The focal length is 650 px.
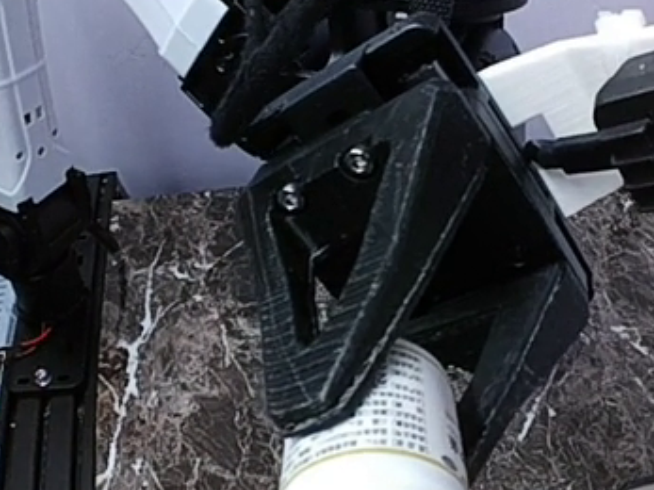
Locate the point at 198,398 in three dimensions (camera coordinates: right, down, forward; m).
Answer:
(-0.102, 0.121, 0.494)

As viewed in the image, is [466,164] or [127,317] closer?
[466,164]

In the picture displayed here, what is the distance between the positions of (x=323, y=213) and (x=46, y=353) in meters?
0.437

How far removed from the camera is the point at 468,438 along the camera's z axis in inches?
5.16

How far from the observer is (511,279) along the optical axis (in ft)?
0.548

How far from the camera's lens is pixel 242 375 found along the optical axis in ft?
1.681

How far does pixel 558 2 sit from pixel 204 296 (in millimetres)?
530

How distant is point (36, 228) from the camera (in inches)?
17.59

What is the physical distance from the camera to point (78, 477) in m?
0.436

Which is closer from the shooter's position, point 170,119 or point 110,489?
point 110,489

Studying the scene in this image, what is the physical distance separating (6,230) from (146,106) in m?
0.283

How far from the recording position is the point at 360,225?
0.155m

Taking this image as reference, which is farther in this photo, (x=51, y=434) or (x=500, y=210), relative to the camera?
(x=51, y=434)

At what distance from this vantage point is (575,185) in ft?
0.578

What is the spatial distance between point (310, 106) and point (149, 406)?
38.3 cm

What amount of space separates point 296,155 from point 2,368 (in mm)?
451

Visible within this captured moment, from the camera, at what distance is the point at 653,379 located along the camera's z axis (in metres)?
0.509

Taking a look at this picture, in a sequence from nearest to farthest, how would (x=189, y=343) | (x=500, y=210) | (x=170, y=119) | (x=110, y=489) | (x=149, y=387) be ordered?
1. (x=500, y=210)
2. (x=110, y=489)
3. (x=149, y=387)
4. (x=189, y=343)
5. (x=170, y=119)

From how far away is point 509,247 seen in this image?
0.164 metres

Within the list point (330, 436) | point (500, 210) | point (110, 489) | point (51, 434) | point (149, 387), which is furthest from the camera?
point (149, 387)

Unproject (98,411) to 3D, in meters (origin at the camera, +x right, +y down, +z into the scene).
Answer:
(-0.181, 0.131, 0.478)

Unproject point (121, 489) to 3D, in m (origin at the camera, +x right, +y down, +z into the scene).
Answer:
(-0.150, 0.175, 0.429)

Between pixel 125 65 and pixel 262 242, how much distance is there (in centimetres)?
57.0
